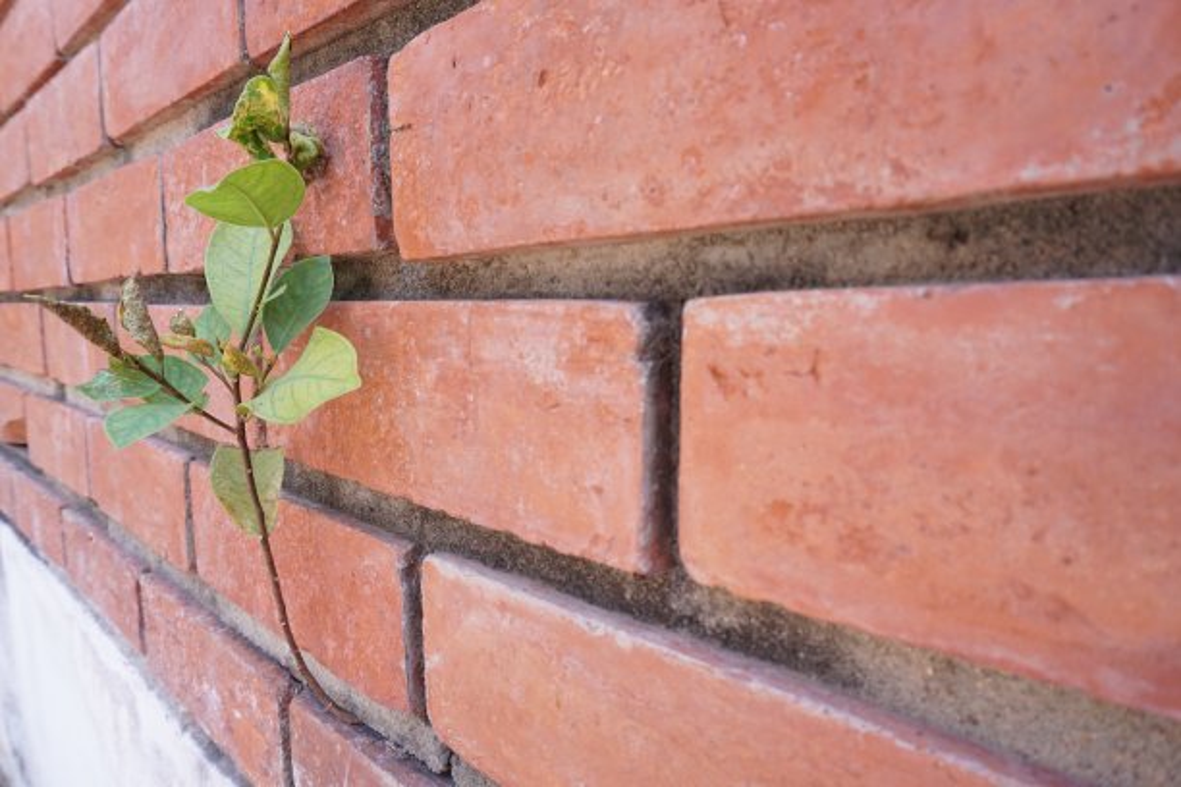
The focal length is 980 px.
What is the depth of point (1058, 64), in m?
0.214
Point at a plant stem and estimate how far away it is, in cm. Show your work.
Pixel: (273, 571)
Endpoints: (234, 379), (338, 718)
Apparent size = sqrt((338 - 234)^2 + (718 - 379)^2) = 355 px
Actual size: about 14.8 cm
Distance from the camera = focal length * actual size / apparent size = 980 * 14.8 / 355 = 40.9 cm
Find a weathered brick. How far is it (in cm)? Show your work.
Pixel: (498, 417)
Endpoints: (325, 325), (641, 460)
Apparent size = sqrt((641 - 325)^2 + (460 - 325)^2) = 344 px
Actual size: about 11.3 cm
Distance from the camera = focal length * actual size / apparent size = 980 * 11.3 / 344 = 32.2 cm
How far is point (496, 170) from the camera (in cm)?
31.8
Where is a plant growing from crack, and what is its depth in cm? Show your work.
Pixel: (238, 326)
Endpoints: (284, 43), (302, 679)
Apparent size = sqrt((302 - 284)^2 + (679 - 43)^2) = 636 px
Actual size: about 24.3 cm
Distance from the camera = focal length * actual size / apparent size = 980 * 24.3 / 636 = 37.4 cm
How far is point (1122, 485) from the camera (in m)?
0.213
